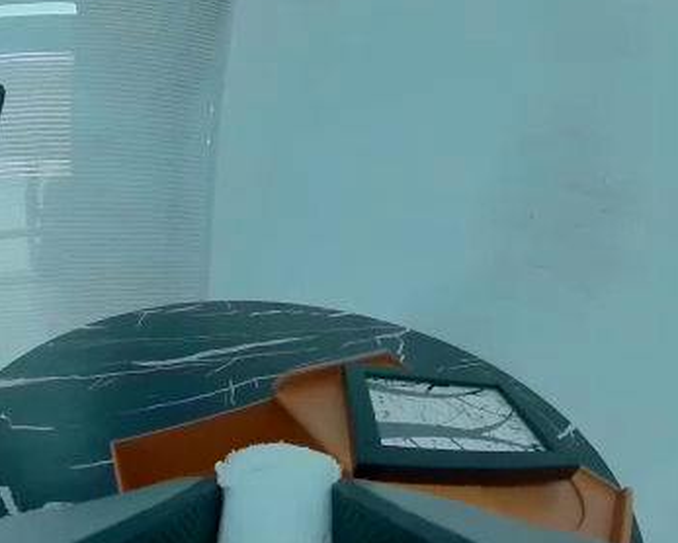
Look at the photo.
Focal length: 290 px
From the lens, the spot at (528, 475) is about 14.1 centimeters away.
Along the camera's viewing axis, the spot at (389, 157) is 77.9 centimeters out.
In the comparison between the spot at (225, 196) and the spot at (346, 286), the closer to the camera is the spot at (346, 286).
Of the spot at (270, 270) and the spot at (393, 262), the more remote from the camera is the spot at (270, 270).
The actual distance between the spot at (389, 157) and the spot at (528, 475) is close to 75.9 centimeters.
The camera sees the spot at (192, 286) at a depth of 118.3 centimeters.
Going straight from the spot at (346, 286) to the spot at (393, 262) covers 15.9 centimeters.
